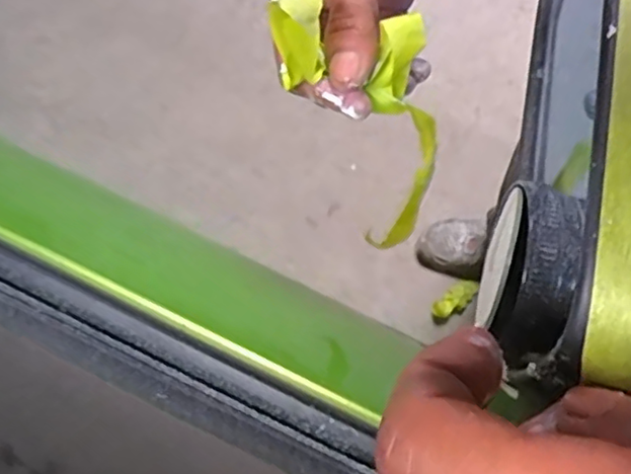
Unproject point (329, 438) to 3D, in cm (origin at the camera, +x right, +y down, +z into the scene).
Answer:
(0.6, 8.6, 28.0)

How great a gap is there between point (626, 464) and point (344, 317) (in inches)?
13.80

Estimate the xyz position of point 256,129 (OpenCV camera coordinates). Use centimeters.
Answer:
(-12.5, -23.2, 141.7)

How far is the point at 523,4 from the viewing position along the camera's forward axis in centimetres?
144.6

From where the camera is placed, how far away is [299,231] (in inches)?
51.88

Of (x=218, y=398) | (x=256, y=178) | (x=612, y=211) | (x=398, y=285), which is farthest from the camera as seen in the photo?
(x=256, y=178)

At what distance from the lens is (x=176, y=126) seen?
143.4 cm

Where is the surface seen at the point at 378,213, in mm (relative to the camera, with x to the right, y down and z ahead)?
(131, -49, 1358)

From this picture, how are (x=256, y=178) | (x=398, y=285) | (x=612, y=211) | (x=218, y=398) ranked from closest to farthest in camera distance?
(x=612, y=211), (x=218, y=398), (x=398, y=285), (x=256, y=178)

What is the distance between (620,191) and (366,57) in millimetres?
198

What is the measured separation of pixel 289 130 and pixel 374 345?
1026mm

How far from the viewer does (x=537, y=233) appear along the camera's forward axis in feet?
0.643

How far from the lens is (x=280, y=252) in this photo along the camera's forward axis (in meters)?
1.297

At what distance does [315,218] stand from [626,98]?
118.1cm

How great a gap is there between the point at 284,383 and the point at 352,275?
964 millimetres

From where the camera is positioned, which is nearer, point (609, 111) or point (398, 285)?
point (609, 111)

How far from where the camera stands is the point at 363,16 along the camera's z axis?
0.315 m

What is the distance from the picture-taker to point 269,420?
0.934ft

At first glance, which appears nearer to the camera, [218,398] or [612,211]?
[612,211]

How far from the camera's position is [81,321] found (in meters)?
0.300

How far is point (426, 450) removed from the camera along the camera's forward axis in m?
0.113

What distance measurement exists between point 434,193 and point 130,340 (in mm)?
1065
